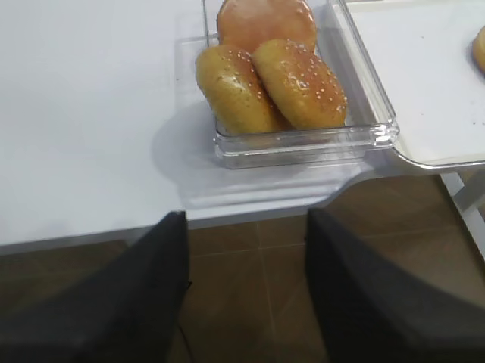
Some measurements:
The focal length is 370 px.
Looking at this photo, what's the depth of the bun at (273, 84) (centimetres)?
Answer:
25.6 centimetres
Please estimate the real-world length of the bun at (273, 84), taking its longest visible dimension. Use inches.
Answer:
3.0 inches
